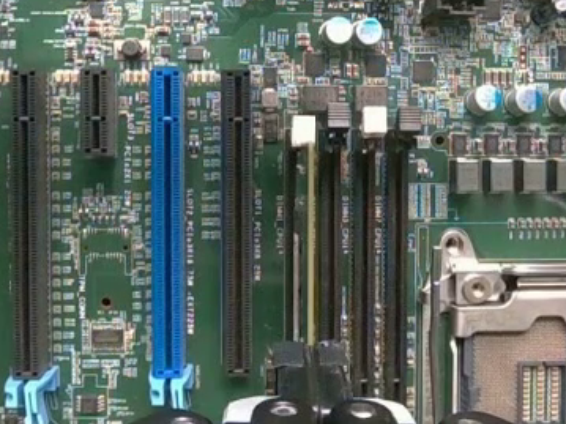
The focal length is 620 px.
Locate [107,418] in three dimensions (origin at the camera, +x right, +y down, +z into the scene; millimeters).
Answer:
(-54, 64, 196)

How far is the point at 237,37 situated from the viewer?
18.8cm

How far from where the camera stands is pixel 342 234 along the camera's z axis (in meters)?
0.195

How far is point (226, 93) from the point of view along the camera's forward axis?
7.17 inches

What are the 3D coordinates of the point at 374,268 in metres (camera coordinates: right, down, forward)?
(0.028, 0.017, 0.196)

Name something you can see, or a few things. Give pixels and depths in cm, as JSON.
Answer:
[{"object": "motherboard", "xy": [123, 297], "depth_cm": 19.3}]

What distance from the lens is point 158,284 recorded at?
18.5cm

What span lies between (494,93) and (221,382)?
0.401 feet

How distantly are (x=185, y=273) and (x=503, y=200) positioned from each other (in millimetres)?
103

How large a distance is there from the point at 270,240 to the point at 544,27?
110mm

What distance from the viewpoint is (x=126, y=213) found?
19.0cm

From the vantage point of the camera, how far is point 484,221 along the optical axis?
0.654 feet

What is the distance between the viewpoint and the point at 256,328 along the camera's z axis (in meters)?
0.196

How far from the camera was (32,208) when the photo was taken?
18.1cm

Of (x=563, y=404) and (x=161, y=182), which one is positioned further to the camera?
(x=563, y=404)

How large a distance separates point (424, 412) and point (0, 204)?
14.7 centimetres
